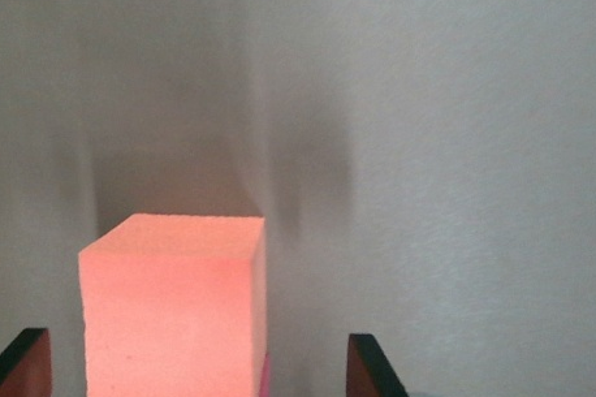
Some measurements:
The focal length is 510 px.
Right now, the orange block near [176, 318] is 1.5 centimetres from the gripper tips.
